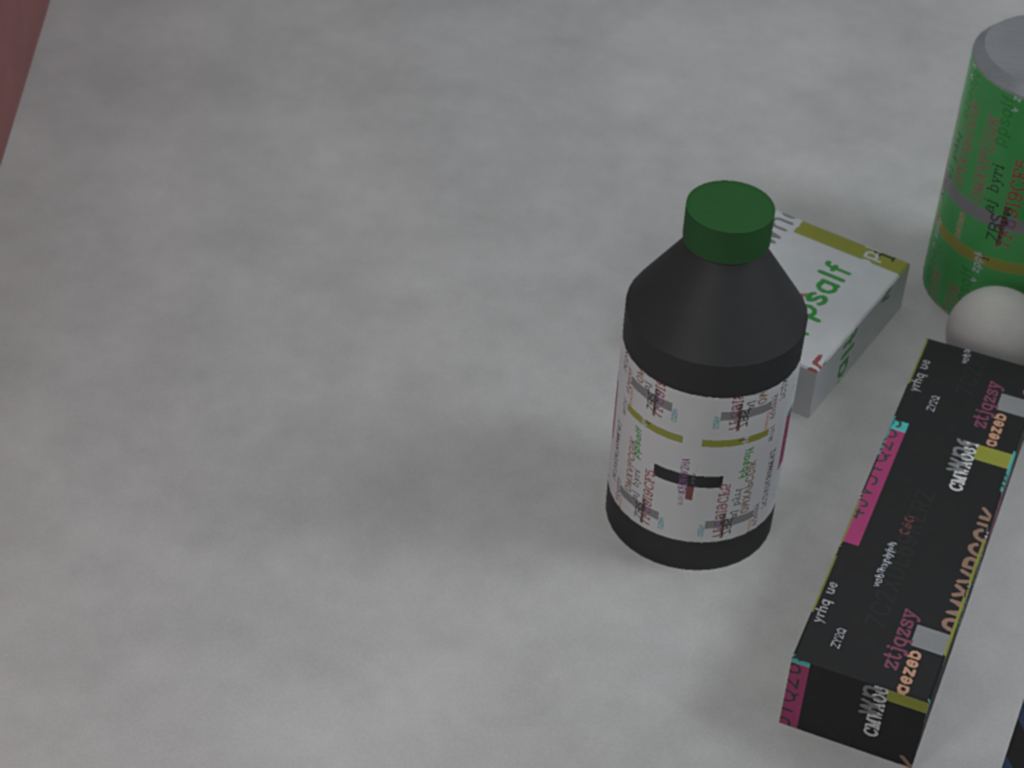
what depth is the box at (x=909, y=557) at
(in mm)
Answer: Roughly 696 millimetres
The box at (x=909, y=557) to the ball at (x=989, y=323), how far? (in mm)
Answer: Roughly 142 millimetres
What's the depth to the bottle at (x=706, y=387)? (in mm)
Answer: Roughly 678 millimetres
